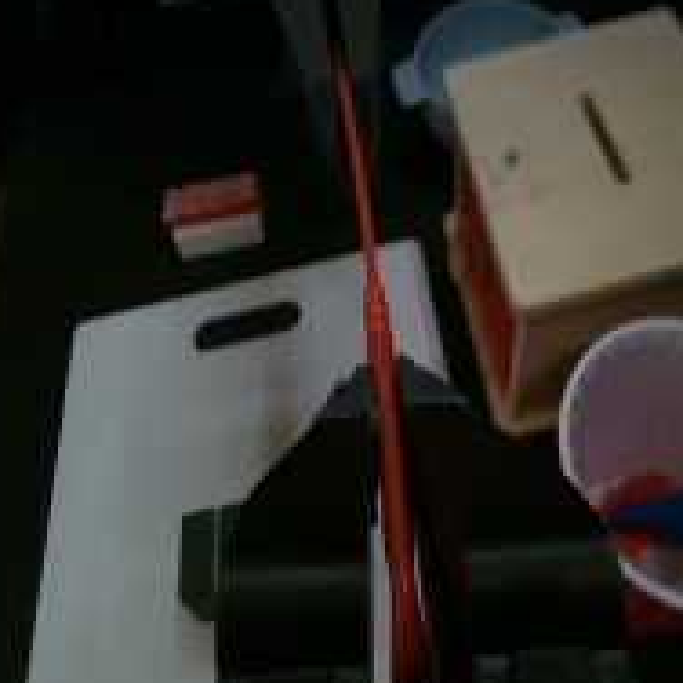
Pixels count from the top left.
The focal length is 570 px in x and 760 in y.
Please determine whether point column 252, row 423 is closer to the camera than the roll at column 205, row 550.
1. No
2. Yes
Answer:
1
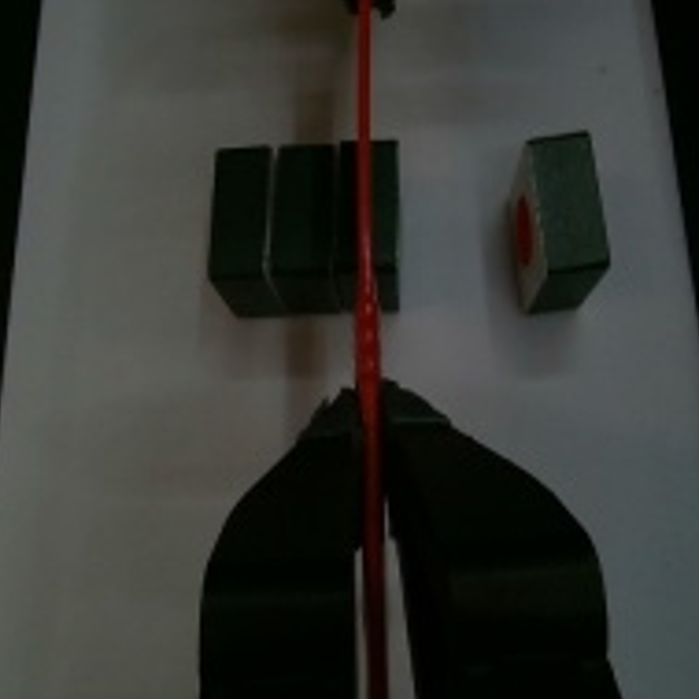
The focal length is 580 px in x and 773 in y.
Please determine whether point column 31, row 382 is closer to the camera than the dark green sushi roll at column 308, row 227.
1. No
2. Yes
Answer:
1
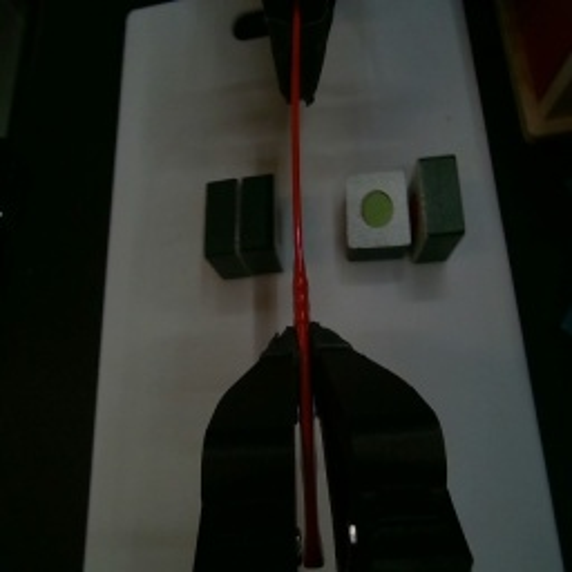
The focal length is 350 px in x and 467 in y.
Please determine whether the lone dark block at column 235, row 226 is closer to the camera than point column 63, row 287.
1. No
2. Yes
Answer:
2
